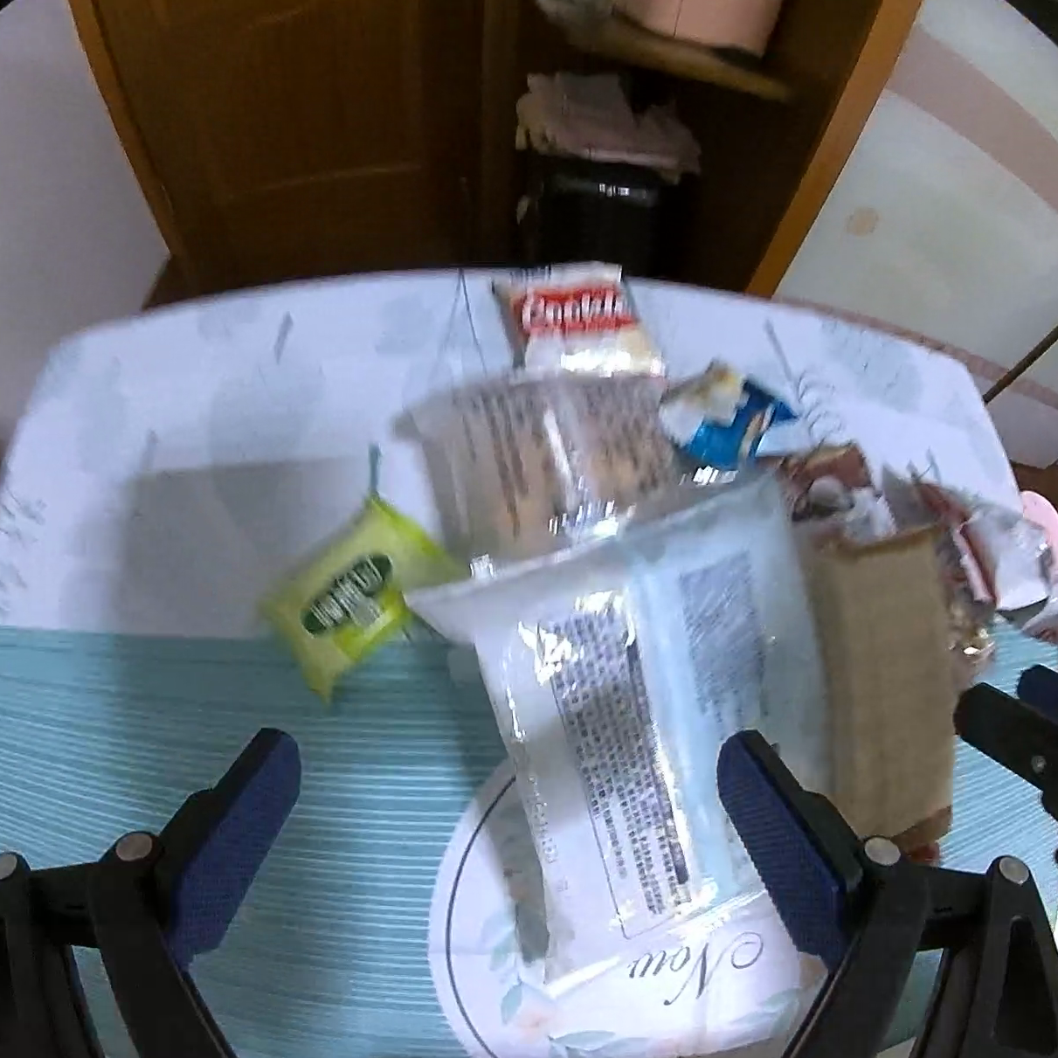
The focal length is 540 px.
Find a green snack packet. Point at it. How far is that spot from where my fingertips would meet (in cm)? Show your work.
Where the fingertips would meet: at (501, 727), depth ≈ 13.1 cm
Green snack packet: at (338, 605), depth ≈ 18.1 cm
Ahead = object depth − fingertip depth = 18.1 − 13.1 = 5.0 cm
Right of the fingertips ≈ -5.7 cm
Down from the fingertips ≈ -2.9 cm
Distance = √(ahead² + right² + down²) = √(5.0² + (-5.7)² + (-2.9)²) = 8.1 cm
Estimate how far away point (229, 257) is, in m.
1.128
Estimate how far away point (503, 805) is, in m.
0.179
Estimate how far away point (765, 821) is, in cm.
8.5
